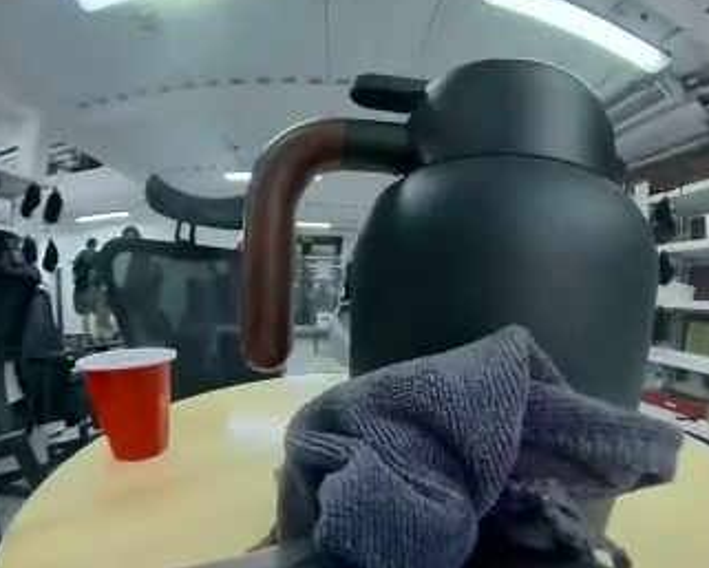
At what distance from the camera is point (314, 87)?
3.210 m

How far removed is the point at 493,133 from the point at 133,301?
2.986ft

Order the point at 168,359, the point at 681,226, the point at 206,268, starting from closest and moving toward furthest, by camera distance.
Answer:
the point at 168,359, the point at 206,268, the point at 681,226

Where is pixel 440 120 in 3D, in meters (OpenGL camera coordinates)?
(0.030, 0.061, -0.120)

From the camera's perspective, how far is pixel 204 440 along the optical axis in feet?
0.876

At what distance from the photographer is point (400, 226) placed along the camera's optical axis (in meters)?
0.109

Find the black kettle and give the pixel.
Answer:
[511, 233]

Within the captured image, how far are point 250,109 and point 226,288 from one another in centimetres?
328.3

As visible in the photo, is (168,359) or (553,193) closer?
(553,193)

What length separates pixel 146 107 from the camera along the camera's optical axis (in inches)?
130.73

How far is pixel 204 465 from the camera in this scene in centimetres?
22.3

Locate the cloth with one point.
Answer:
(445,454)

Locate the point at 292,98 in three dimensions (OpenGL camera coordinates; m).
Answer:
(-0.660, 1.908, -3.410)

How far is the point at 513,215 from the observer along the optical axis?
0.088 meters

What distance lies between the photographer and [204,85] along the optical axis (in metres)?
3.101

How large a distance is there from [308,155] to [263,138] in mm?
4602

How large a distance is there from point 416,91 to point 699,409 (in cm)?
289.5

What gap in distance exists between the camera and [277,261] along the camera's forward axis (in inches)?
5.65

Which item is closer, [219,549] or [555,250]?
[555,250]
